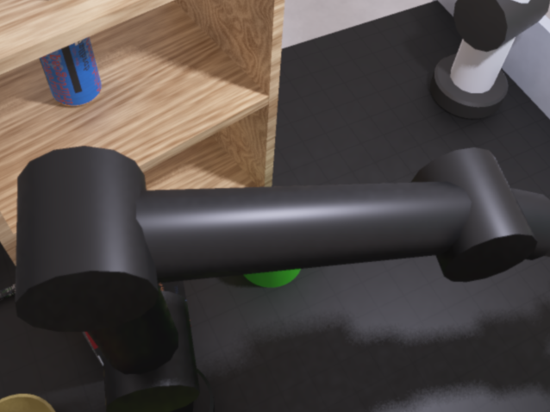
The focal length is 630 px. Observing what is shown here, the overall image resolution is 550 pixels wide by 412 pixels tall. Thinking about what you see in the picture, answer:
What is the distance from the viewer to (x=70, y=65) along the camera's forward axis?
631 millimetres

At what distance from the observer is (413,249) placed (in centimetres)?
46.9

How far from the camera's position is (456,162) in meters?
0.505

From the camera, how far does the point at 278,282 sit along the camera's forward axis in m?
0.796

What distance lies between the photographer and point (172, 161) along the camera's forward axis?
2.920 feet

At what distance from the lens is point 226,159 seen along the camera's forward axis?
897mm

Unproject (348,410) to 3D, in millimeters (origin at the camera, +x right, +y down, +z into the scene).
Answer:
(85, 234, 726)

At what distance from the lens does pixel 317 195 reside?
0.432 meters

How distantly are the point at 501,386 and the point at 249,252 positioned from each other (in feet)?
1.594

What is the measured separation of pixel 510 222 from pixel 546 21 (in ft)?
1.940

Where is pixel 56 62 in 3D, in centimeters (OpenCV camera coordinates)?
(-21.6, -14.2, 62.4)

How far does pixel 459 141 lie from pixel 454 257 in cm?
51.0

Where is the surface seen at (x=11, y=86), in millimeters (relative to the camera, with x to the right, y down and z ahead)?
(-288, -131, 695)

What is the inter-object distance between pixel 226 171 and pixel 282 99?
17.1 centimetres

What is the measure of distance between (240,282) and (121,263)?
1.551 feet

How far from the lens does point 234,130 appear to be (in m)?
0.838

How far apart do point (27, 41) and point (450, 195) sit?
0.336 meters

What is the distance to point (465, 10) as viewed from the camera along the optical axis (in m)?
0.855
